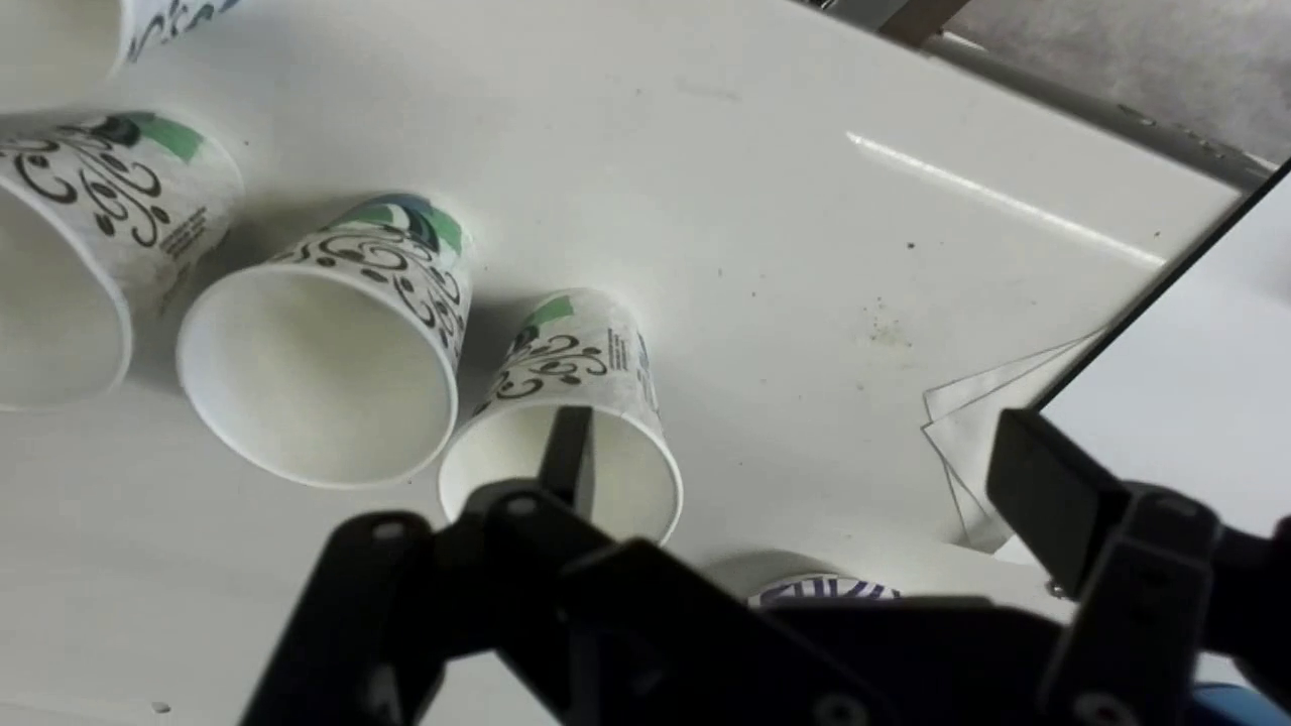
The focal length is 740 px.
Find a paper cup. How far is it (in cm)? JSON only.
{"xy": [320, 336], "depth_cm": 27.2}
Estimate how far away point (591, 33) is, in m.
0.290
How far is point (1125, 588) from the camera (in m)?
0.090
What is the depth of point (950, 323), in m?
0.362
